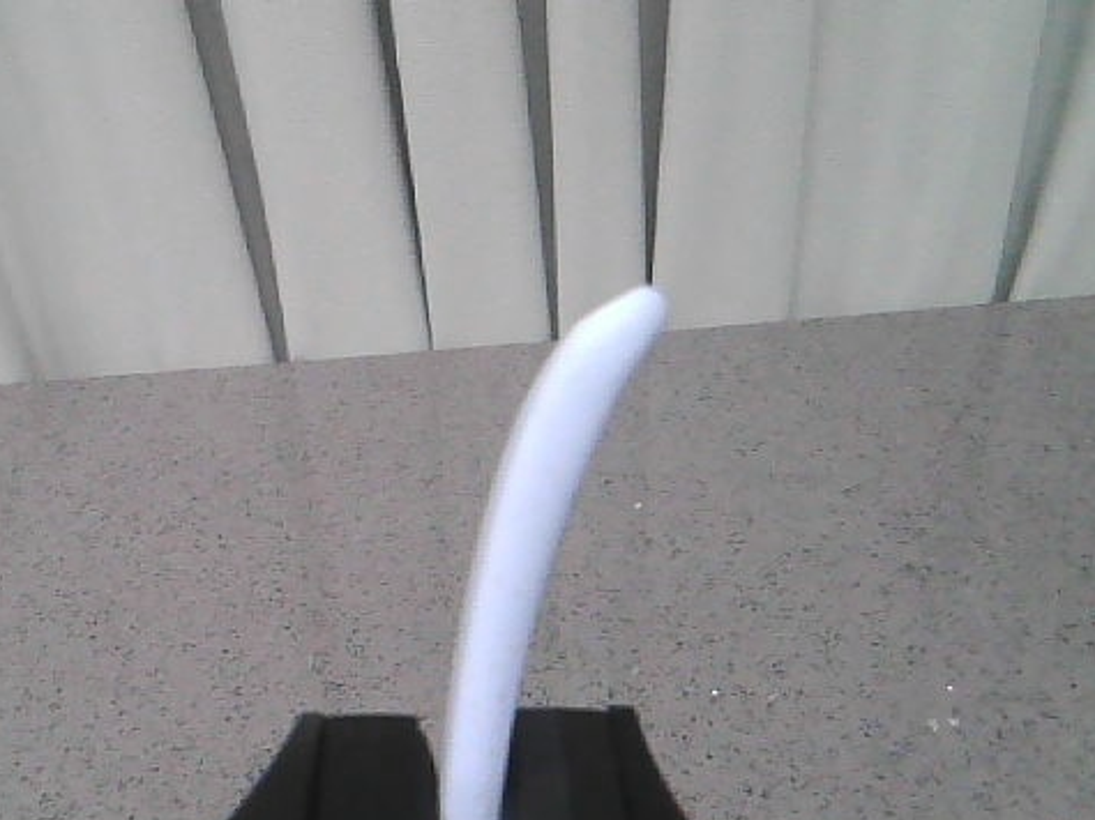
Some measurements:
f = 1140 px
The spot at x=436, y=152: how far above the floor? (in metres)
approx. 0.131 metres
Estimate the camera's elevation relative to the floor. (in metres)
approx. 0.366 metres
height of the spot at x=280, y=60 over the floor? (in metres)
approx. 0.188 metres
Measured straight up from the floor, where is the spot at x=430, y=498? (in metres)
approx. 0.000 metres
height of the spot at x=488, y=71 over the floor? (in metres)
approx. 0.173 metres
